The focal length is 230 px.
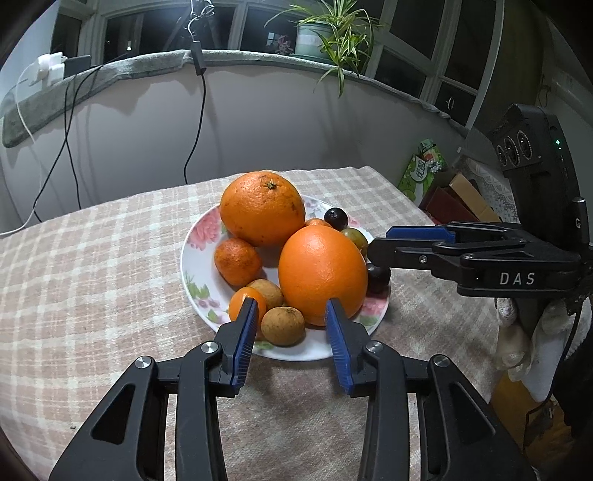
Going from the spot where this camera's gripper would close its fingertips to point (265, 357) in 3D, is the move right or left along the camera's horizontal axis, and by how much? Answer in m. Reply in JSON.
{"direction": "left", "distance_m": 0.019}

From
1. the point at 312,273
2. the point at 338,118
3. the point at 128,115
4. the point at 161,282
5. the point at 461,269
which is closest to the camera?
the point at 461,269

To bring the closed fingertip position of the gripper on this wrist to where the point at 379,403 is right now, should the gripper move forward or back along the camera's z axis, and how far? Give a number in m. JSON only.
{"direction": "back", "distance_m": 0.080}

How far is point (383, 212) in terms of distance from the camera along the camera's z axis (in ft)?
1.072

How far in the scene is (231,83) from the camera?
1.079ft

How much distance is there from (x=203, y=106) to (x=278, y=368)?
41.5 cm

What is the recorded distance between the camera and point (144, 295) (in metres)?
0.163

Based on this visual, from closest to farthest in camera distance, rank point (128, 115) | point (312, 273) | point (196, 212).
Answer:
point (312, 273)
point (196, 212)
point (128, 115)

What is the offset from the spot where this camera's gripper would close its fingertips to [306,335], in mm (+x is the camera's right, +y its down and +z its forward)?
(10, 26, 17)

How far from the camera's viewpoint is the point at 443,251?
0.104 m

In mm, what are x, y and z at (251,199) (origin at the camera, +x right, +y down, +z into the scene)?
(-31, -34, 166)

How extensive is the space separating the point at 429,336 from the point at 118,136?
54.7cm

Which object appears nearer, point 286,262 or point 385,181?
point 286,262

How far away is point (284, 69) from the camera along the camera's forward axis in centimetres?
34.4

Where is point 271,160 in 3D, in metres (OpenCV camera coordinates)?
(-0.048, -0.196, 0.496)

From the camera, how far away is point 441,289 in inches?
8.88

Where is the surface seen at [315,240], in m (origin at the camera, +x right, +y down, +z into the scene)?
(0.016, -0.004, 0.156)

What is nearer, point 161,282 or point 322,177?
point 161,282

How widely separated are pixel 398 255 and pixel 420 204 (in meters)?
0.717

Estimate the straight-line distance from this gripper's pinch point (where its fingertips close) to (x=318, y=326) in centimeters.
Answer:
4.1

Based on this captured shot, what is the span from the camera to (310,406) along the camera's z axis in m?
0.128

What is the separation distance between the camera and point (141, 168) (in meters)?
0.359

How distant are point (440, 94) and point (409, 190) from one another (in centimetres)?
149.8

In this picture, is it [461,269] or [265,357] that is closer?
[461,269]

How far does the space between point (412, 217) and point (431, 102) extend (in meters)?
1.845

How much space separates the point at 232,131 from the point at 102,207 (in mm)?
287

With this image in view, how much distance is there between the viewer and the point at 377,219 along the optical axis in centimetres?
30.9
